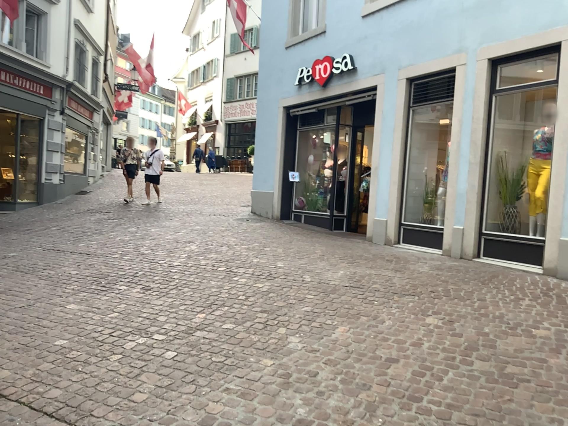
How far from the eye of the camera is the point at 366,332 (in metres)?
3.59

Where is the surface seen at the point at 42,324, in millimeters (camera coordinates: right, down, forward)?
(-1954, 912, 3908)

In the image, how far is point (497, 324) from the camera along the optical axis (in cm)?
371

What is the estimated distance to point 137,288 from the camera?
4863 millimetres

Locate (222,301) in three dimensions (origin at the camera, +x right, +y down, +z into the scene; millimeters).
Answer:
(-531, 818, 4383)

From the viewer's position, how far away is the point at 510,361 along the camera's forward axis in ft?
10.1

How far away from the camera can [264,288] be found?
477 centimetres

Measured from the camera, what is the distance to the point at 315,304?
4.28 metres

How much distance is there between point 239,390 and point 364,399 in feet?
2.33

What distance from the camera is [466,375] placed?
2902 mm

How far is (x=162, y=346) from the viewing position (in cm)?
343

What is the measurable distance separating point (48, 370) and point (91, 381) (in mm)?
371

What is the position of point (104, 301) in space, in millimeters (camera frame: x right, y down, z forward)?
(-1648, 833, 4465)

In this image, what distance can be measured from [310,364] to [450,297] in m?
1.94

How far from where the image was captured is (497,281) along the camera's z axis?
4922mm

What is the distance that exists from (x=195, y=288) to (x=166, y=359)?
1622 mm
